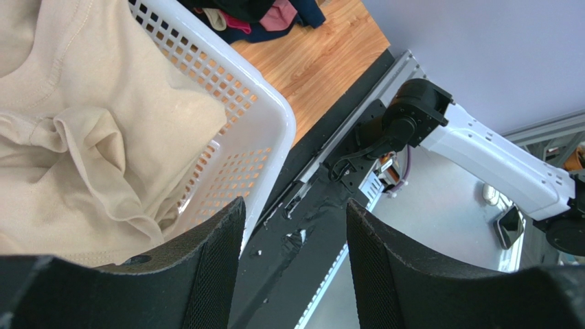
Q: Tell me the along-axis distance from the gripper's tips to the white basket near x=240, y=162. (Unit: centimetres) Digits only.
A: 13.0
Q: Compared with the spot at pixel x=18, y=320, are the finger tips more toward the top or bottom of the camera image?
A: top
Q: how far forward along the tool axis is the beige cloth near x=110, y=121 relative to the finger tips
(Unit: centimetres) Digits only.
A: 8.9
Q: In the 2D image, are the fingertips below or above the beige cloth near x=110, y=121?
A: below
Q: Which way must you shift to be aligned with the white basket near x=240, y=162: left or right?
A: left
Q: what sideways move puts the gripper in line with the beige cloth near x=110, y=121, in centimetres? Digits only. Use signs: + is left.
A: 14.3
